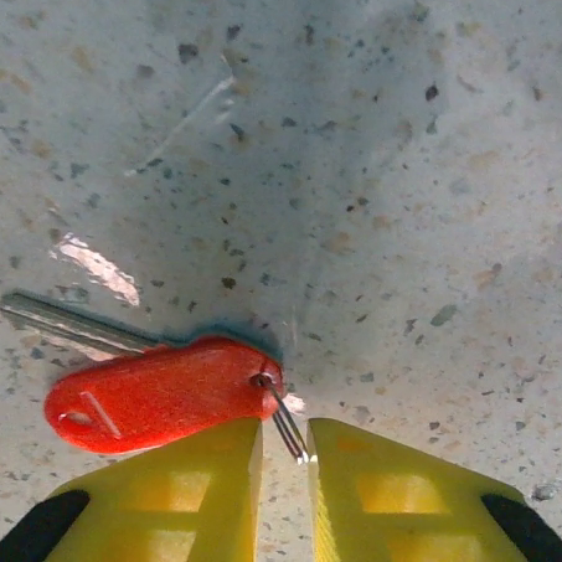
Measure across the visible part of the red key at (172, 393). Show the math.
Actual size ≈ 4.8 cm
Edges: (49, 421), (281, 369)
Size in pixels = sqrt((281 - 49)^2 + (421 - 369)^2) = 238 px
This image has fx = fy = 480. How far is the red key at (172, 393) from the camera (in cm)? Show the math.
Distance from the camera = focal length * actual size / size in pixels = 480 * 4.8 / 238 = 9.7 cm
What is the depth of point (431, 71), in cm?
7.1
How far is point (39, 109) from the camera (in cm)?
7.1
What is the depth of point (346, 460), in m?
0.072
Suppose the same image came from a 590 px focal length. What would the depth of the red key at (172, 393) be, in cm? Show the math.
Distance from the camera = focal length * actual size / size in pixels = 590 * 4.8 / 238 = 11.9 cm
